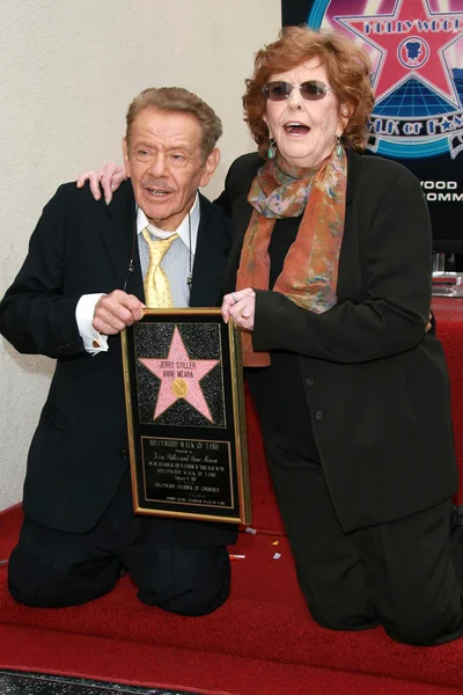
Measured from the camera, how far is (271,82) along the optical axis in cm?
191

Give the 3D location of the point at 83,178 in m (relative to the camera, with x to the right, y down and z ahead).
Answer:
(-0.36, -0.42, 2.20)

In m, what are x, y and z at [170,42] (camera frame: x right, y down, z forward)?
(-0.25, -1.24, 3.63)

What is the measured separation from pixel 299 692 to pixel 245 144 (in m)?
2.88

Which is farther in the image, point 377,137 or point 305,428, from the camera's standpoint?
point 377,137

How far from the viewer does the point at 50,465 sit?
218 centimetres

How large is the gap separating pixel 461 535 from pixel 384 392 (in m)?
0.47

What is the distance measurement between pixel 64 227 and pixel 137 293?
0.81 feet

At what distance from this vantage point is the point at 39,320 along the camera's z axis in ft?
6.74

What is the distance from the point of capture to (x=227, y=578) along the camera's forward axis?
7.58 feet

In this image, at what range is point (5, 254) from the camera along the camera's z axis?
9.16 ft

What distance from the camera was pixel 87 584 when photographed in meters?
2.27

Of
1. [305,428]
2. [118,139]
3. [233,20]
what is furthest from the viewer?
[233,20]

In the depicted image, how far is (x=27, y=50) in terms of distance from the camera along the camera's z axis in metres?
2.79

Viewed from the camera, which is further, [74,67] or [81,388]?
[74,67]

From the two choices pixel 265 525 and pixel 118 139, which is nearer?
pixel 265 525

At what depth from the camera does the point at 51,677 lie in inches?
81.1

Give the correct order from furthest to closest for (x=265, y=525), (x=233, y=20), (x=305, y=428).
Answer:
(x=233, y=20), (x=265, y=525), (x=305, y=428)

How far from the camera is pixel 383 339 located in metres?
1.82

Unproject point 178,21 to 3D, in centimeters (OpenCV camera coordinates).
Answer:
(-22, -135, 368)

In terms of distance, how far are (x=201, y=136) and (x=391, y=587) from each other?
43.6 inches

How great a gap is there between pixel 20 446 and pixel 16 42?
129cm

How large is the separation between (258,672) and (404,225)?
1.06 metres
